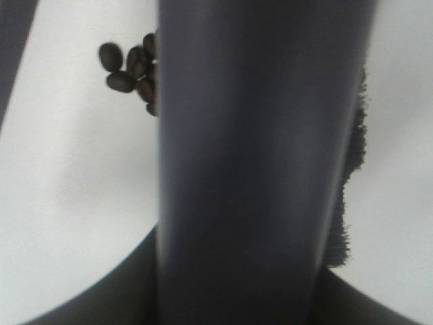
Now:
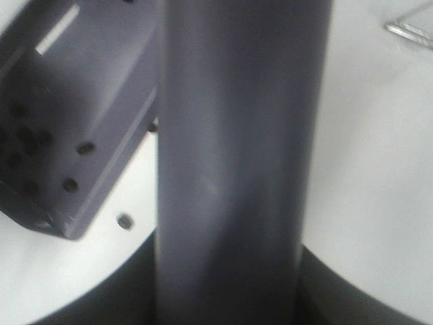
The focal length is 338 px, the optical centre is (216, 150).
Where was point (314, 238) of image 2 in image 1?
[360, 194]
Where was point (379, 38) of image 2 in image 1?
out of view
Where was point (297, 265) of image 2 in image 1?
on the gripper
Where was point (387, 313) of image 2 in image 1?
on the gripper
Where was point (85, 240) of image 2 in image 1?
out of view
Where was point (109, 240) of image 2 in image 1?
[11, 219]
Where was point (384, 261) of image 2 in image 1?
out of view
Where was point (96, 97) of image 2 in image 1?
out of view
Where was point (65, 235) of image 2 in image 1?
out of view
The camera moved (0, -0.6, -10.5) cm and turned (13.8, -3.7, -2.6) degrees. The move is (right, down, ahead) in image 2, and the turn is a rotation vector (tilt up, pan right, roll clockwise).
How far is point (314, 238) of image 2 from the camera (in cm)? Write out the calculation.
Same point in image 1: (360, 194)
Lens distortion: small
Without the rotation = (360, 194) rotated by (-13.8, 3.7, 2.6) degrees = (393, 292)
Disparity in x = 393 - 314 = 79 px
Pixels from centre = 393 - 216 = 177 px
Depth = (focal length * move right - pixels from centre * move ahead) / disparity = (338 * 0 - 177 * (-10.5)) / 79 = (0 - (-1858.5)) / 79 = 1858.5 / 79 = 23.5 cm
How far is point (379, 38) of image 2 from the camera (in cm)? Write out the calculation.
Same point in image 1: out of view, so can't triangulate
Estimated depth ~ 21.4 cm
